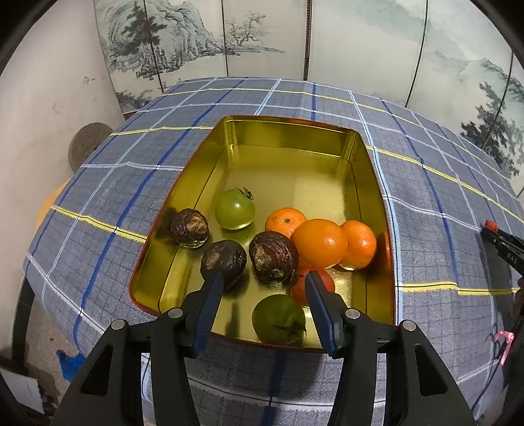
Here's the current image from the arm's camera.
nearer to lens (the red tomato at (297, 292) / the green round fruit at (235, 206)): The red tomato
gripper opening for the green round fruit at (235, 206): 3.6 centimetres
